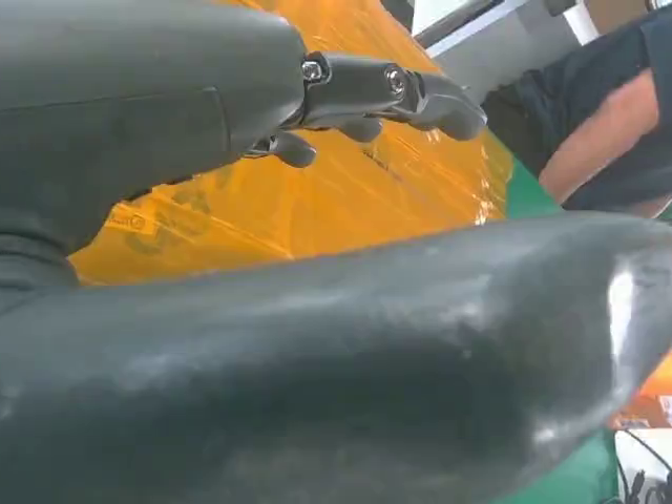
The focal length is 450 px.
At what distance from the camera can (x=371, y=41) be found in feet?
1.035

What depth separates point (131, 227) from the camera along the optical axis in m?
0.174

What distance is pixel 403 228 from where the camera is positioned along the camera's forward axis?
0.294m

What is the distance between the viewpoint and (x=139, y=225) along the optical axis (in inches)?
6.92

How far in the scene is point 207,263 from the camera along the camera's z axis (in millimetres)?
191

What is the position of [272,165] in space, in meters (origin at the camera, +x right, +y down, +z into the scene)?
(-0.031, -0.043, 0.230)

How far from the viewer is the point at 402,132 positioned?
32.5cm

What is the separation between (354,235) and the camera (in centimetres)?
25.8

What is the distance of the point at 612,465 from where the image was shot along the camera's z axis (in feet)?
1.678

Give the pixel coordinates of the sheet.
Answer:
(354, 201)

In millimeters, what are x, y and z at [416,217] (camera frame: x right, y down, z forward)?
(56, -23, 307)
